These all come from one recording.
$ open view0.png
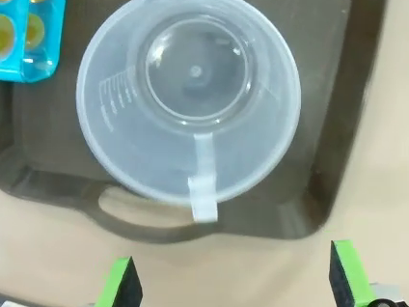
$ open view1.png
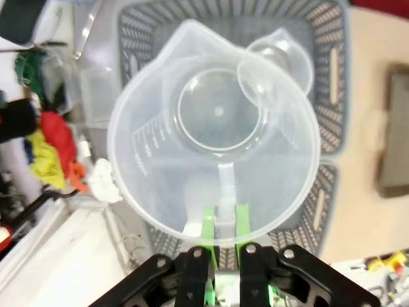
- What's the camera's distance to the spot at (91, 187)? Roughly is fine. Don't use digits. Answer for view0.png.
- twenty-eight centimetres
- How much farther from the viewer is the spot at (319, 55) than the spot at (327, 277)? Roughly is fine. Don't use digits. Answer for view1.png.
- twenty-six centimetres
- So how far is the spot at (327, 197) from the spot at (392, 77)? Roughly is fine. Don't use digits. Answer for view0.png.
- eleven centimetres
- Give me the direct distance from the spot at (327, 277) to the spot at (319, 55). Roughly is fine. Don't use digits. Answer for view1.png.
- thirty-seven centimetres
